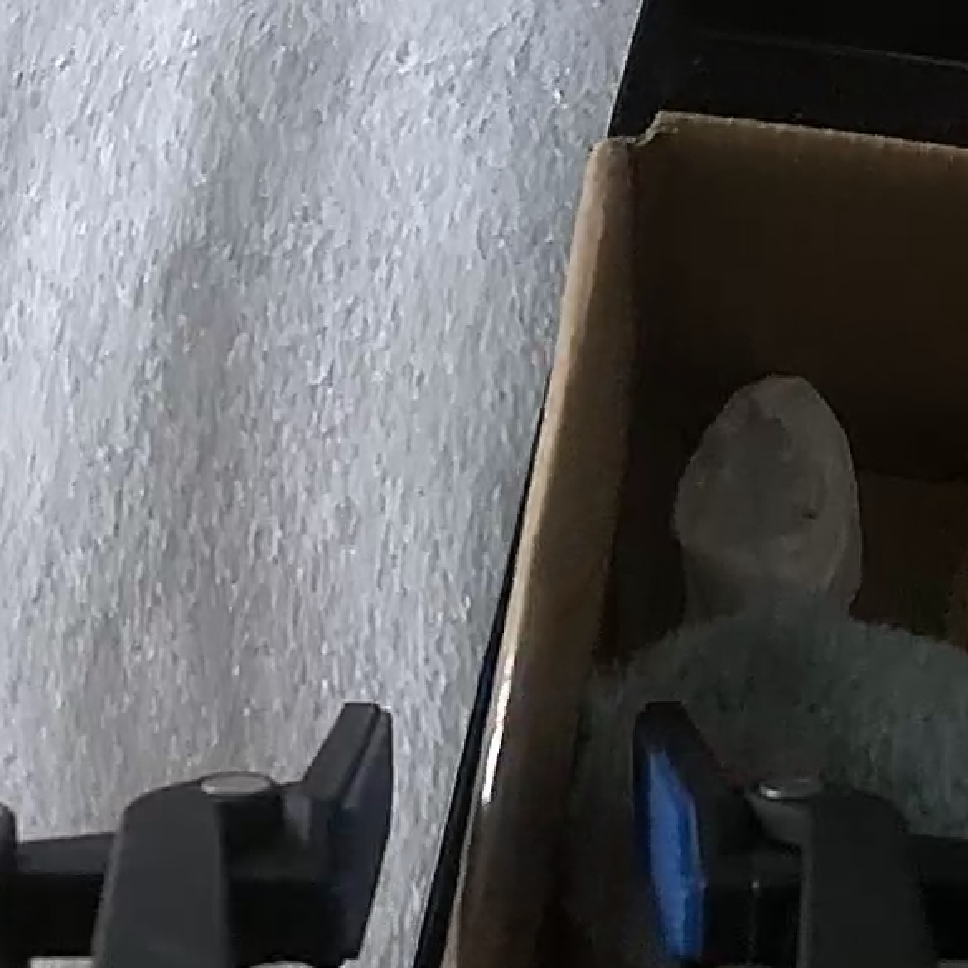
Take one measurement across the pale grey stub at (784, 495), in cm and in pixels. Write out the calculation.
Actual size ≈ 2.9 cm
Endpoints: (673, 502), (857, 492)
Size in the image = sqrt((857 - 673)^2 + (502 - 492)^2) = 184 px
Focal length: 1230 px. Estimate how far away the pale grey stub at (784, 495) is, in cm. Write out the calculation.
Distance from the camera = focal length * actual size / size in the image = 1230 * 2.9 / 184 = 19.4 cm
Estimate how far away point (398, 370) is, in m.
0.26
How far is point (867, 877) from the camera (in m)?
0.08
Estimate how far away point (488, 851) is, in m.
0.12
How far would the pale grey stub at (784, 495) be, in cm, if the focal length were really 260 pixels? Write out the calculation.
Distance from the camera = focal length * actual size / size in the image = 260 * 2.9 / 184 = 4.1 cm
